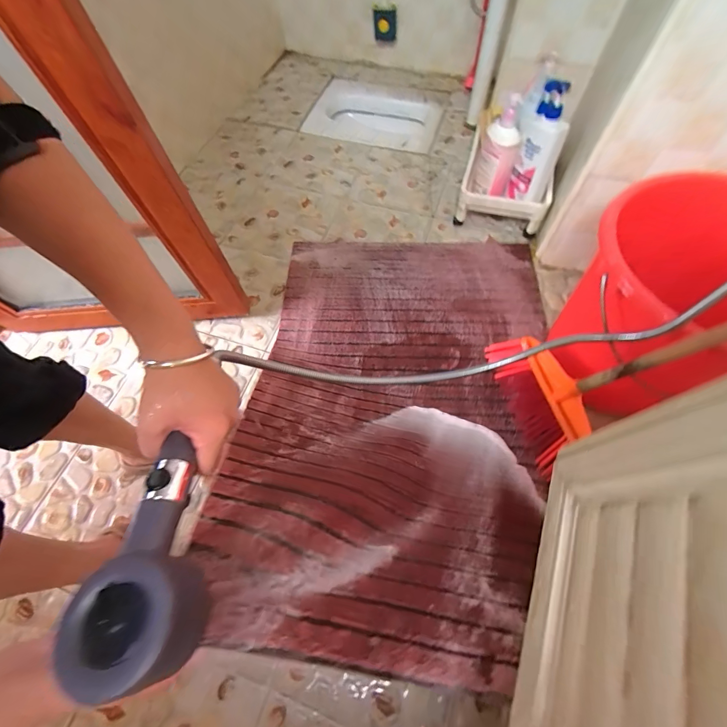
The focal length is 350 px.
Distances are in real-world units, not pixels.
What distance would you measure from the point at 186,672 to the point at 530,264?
1216 mm

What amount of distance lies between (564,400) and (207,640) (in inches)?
26.28

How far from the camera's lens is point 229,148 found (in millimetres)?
1341

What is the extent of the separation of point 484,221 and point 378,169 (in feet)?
1.488

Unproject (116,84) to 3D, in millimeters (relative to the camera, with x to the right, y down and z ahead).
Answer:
(-331, -374, 464)

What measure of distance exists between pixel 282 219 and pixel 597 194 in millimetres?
883

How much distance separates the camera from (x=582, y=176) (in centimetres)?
78.4

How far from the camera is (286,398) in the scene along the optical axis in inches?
27.11

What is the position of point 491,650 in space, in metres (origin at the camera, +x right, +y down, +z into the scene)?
(0.153, 0.343, 0.414)

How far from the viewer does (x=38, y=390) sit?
1.497ft

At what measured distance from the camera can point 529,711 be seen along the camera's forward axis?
0.860 feet

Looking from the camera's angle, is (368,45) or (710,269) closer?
(710,269)

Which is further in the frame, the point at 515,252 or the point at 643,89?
the point at 515,252

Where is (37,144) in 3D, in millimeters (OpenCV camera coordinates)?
(-213, -143, 227)

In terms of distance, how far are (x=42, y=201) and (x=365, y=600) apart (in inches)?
18.65

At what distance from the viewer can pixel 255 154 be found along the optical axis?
1.317 metres

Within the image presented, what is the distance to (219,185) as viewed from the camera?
4.138 feet

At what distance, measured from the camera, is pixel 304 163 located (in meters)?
1.274

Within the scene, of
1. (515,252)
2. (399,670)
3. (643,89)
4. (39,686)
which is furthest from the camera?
(515,252)

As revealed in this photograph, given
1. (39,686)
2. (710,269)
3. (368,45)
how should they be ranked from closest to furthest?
1. (39,686)
2. (710,269)
3. (368,45)

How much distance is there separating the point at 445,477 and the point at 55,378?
658 mm

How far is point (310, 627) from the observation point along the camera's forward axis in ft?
1.145
